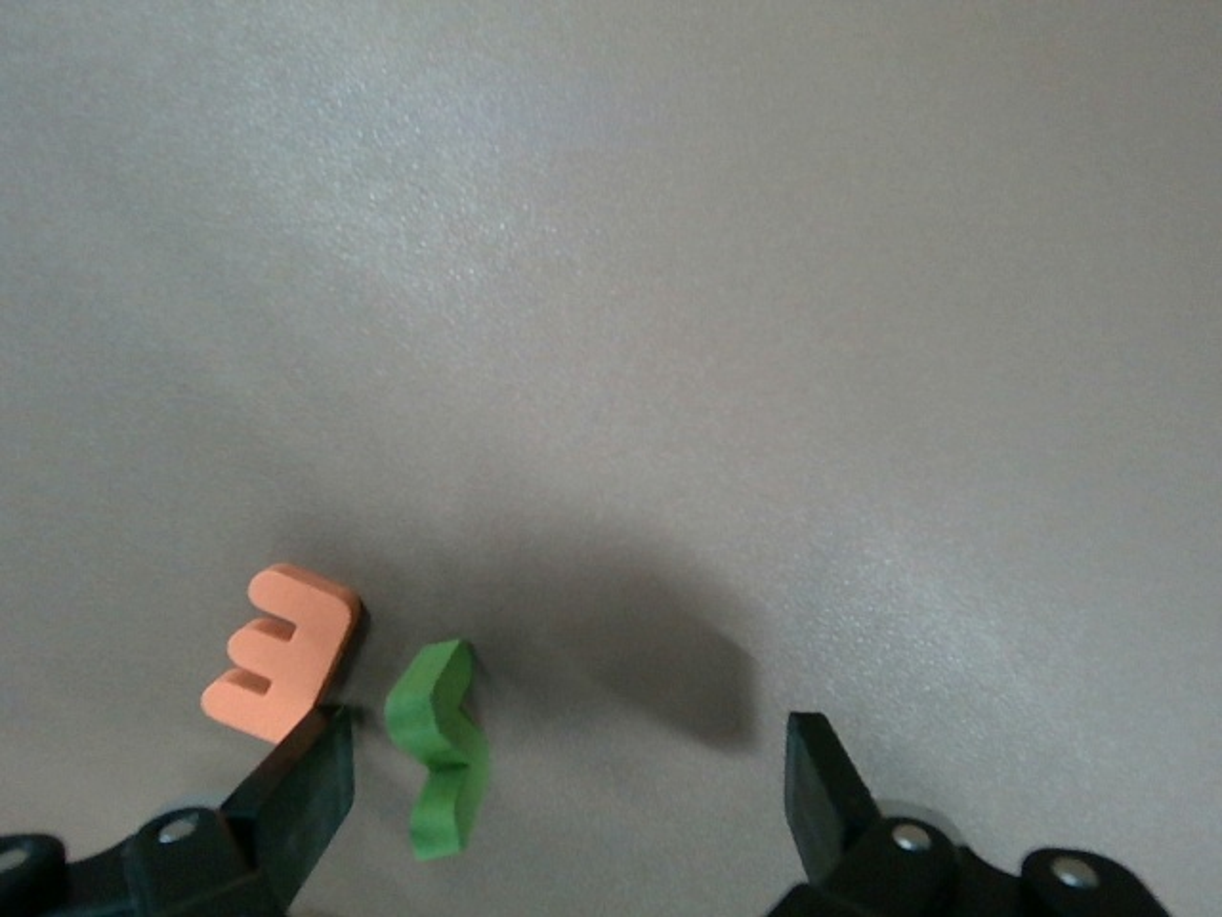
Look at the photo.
1. Left or right: in which direction does the orange letter at pixel 283,652 need to move to be horizontally centred, with the camera kept still?
right
2. Tell me the move, in the camera's own directions (left/right, up/down, forward/back), that brings the orange letter at pixel 283,652 to where the green letter at pixel 440,746 is. Answer in inches. Use signs: + is right and down and forward.
1.4, 0.5, -0.7
